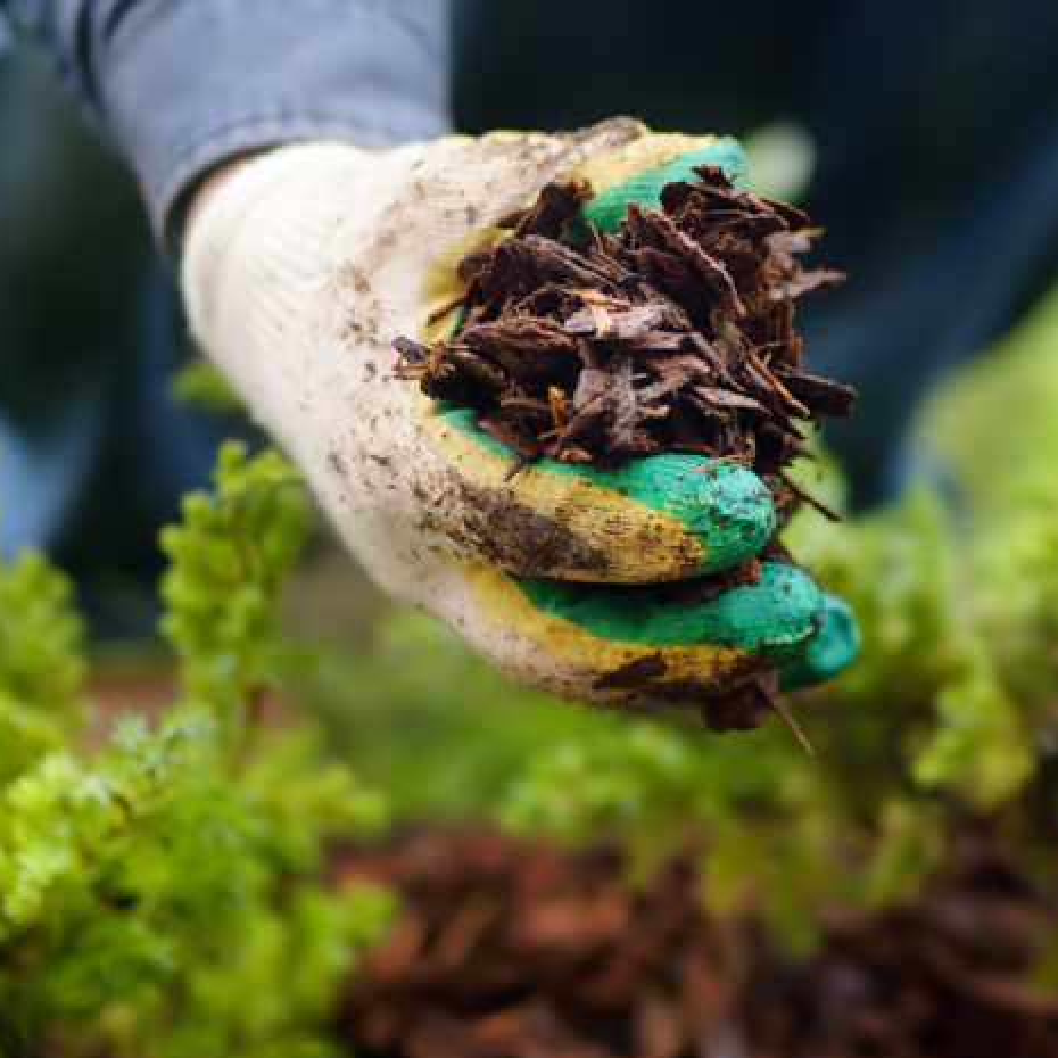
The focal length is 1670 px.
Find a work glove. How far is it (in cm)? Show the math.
Location: (437, 474)
Edges: (249, 162), (738, 688)
Span in pixels = √((738 - 249)² + (688 - 162)²) = 718 px
Actual span ≈ 15.0 cm
Depth = focal length × actual span / span in pixels = 1670 × 15.0 / 718 = 34.9 cm
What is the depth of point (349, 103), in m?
0.420
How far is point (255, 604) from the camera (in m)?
0.419
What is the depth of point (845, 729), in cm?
51.5
